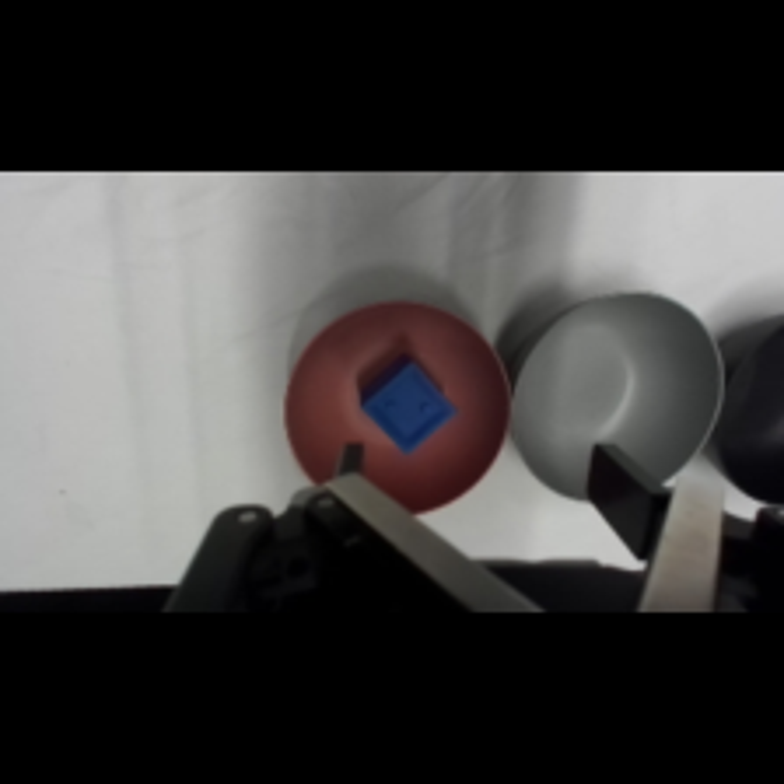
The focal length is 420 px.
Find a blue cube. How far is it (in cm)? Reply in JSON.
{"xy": [404, 400], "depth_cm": 32.5}
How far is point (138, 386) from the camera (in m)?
0.356
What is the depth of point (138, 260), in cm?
33.2
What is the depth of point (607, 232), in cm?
36.1
